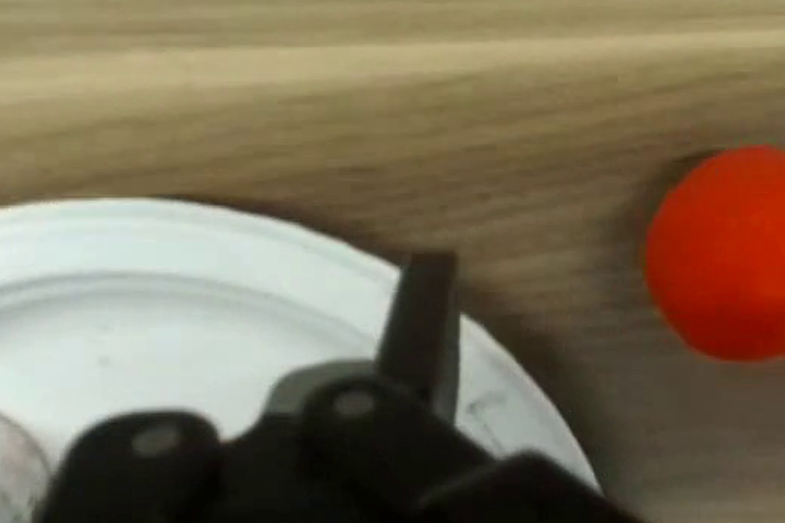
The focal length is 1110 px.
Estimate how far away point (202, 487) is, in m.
0.102
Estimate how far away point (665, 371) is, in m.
0.267
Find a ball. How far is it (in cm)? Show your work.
Position in the image: (753, 256)
Endpoints: (741, 148), (761, 360)
Apparent size = √((761 − 741)² + (360 − 148)²) = 213 px
True size ≈ 4.3 cm
Depth = focal length × true size / apparent size = 1110 × 4.3 / 213 = 22.4 cm
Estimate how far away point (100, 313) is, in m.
0.250
